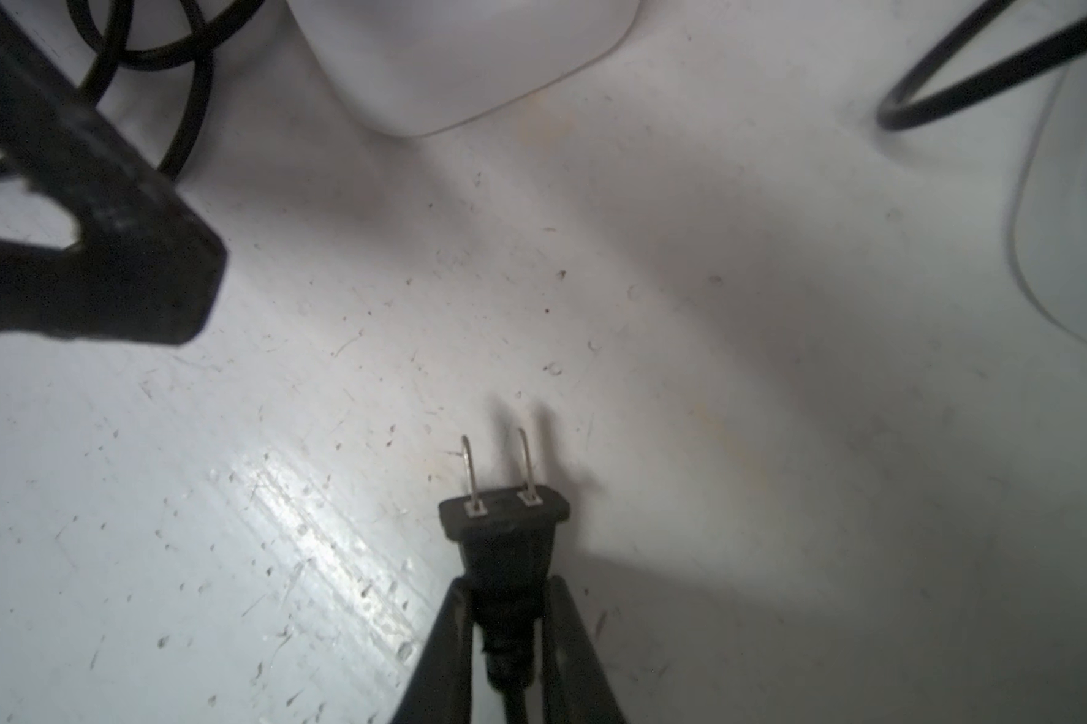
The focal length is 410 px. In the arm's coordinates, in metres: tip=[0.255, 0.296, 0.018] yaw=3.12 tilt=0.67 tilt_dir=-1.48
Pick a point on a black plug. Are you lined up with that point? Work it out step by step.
Black plug: at (500, 524)
Where the gripper would land if lowered vertically: (510, 598)
Error right in the picture ≈ -0.001 m
Error up in the picture ≈ 0.016 m
Picture right, in the arm's axes = (cos(yaw), sin(yaw)) = (cos(3.12), sin(3.12)) = (-1.000, 0.022)
Picture up, in the arm's axes = (-sin(yaw), cos(yaw)) = (-0.022, -1.000)
Move = error right × picture right + error up × picture up = -0.001 × (-1.000, 0.022) + 0.016 × (-0.022, -1.000) = (0.001, -0.016) m
Target = tip + move = (0.255, 0.296) + (0.001, -0.016) = (0.256, 0.280) m
Distance to move = √(0.001² + (-0.016)²) = 0.016 m
Lined up (within 0.02 m)? 0.016 < 0.02, so yes
